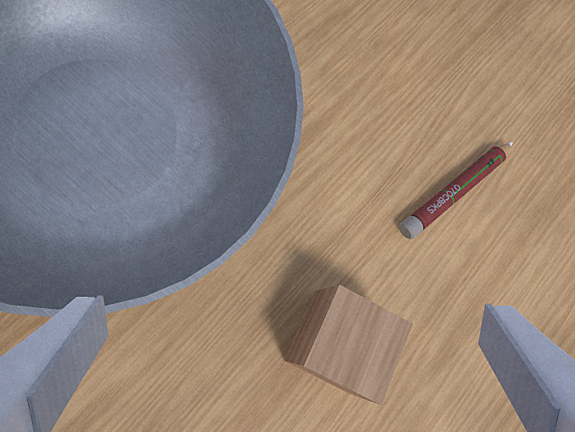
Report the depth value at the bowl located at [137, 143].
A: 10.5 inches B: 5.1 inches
A
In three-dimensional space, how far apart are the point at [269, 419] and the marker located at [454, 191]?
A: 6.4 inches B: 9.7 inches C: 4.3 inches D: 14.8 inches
A
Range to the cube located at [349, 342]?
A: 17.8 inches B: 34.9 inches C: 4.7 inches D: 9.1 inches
D
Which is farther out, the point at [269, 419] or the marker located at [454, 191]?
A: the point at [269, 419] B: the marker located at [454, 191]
B
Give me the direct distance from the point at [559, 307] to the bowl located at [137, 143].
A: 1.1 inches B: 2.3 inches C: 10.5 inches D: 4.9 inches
C
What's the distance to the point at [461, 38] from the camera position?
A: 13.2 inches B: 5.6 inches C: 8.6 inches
A
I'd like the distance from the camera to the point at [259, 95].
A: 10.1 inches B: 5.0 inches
A
